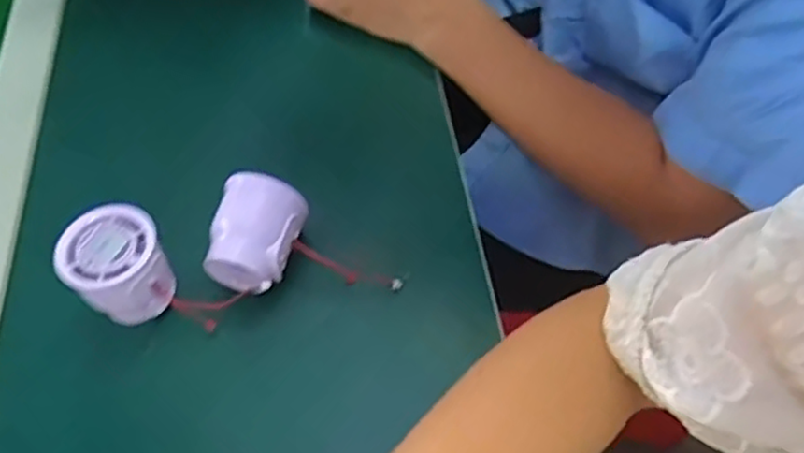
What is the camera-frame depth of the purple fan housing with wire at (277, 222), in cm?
41.2
